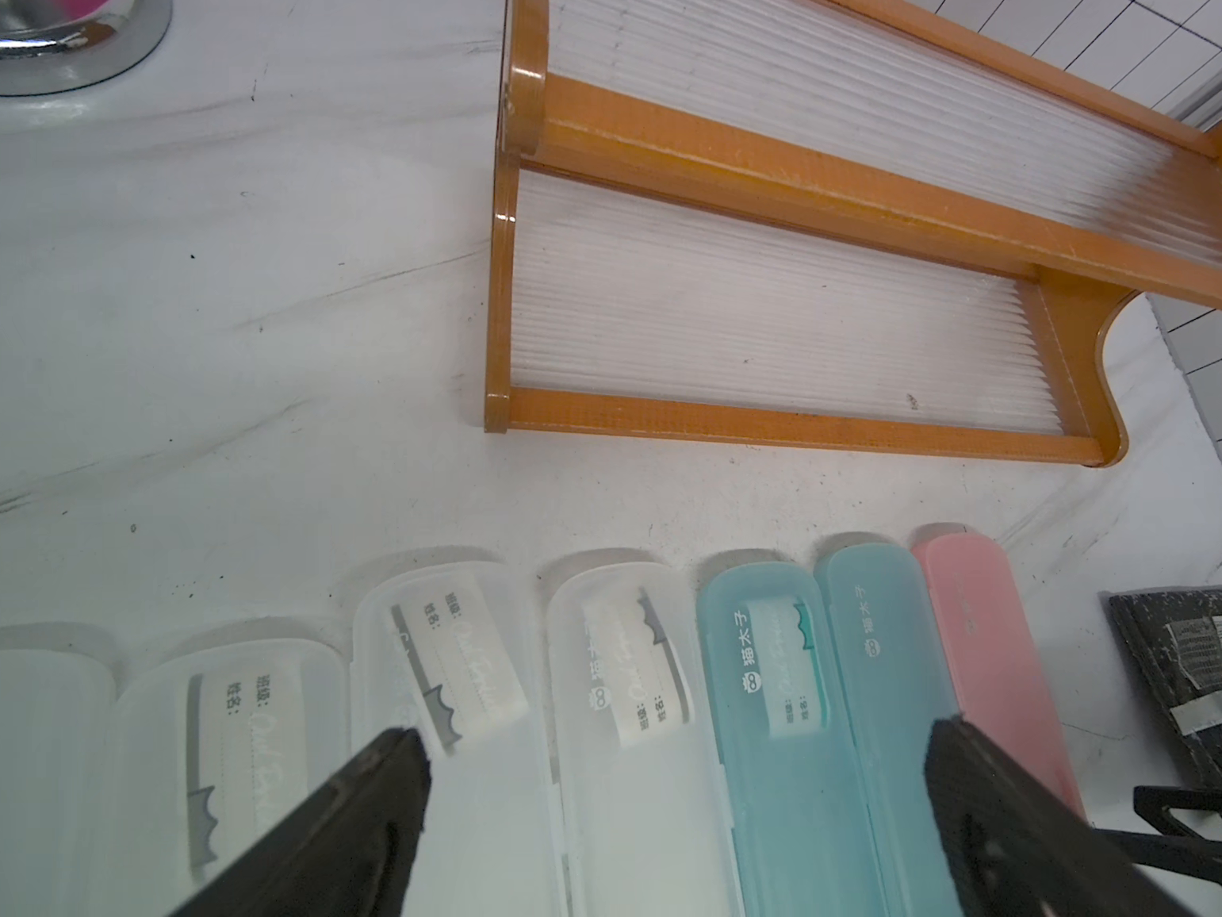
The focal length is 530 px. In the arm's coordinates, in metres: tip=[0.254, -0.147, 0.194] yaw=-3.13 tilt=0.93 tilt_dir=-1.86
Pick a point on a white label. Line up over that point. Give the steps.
White label: pixel (632, 664)
Going straight down, the gripper lands at: (511, 708)
Offset right in the picture ≈ 0.058 m
Offset up in the picture ≈ 0.019 m
Picture right, in the arm's axes = (cos(yaw), sin(yaw)) = (cos(-3.13), sin(-3.13)) = (-1.000, -0.012)
Picture up, in the arm's axes = (-sin(yaw), cos(yaw)) = (0.012, -1.000)
Move = offset right · picture right + offset up · picture up = 0.058 · (-1.000, -0.012) + 0.019 · (0.012, -1.000) = (-0.058, -0.020) m
New position = tip + move = (0.254, -0.147) + (-0.058, -0.020) = (0.196, -0.167) m
Length of the move = √((-0.058)² + (-0.020)²) = 0.061 m
Lined up before moving (within 0.02 m)? 0.061 ≥ 0.02, so no
